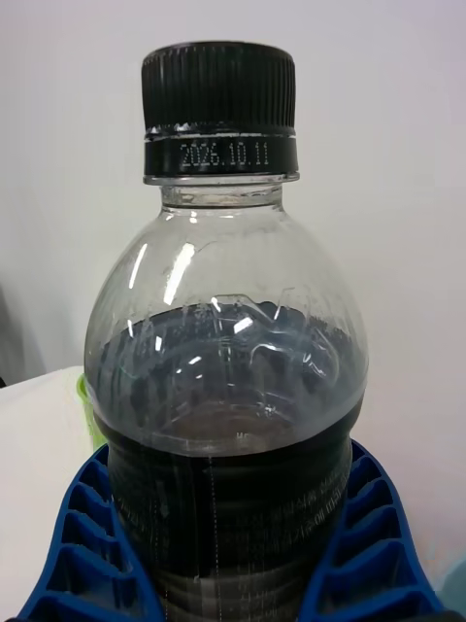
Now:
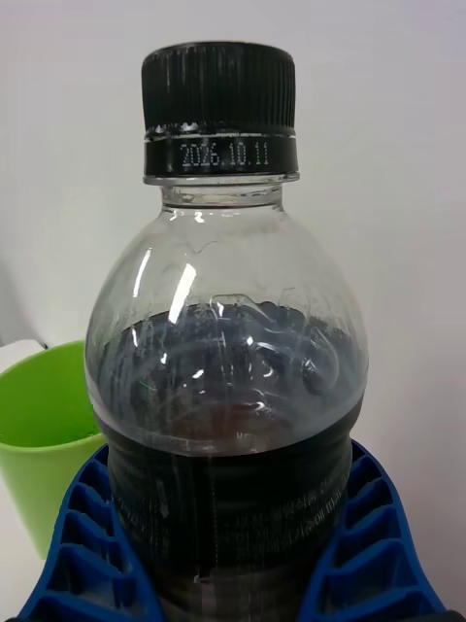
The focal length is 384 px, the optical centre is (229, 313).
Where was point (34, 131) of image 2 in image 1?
[114, 200]
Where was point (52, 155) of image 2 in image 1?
[127, 216]
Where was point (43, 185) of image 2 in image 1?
[115, 237]
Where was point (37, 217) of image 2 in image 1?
[106, 260]
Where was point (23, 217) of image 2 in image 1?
[94, 260]
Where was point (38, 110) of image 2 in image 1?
[120, 186]
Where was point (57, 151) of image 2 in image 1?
[131, 213]
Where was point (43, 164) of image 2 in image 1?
[118, 222]
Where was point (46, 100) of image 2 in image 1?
[127, 180]
